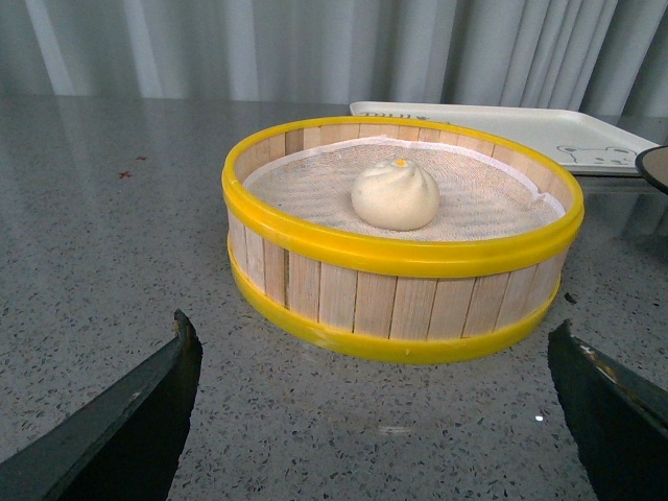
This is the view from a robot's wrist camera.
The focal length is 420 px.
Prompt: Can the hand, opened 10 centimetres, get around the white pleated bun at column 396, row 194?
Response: Yes

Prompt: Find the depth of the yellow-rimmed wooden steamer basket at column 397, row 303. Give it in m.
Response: 0.186 metres from the camera.

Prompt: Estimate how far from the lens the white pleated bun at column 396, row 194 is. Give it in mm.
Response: Close to 252 millimetres.

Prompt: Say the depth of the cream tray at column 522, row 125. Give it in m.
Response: Depth: 0.649 metres.

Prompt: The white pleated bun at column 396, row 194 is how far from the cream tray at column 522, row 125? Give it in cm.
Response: I'd say 50.3 centimetres.

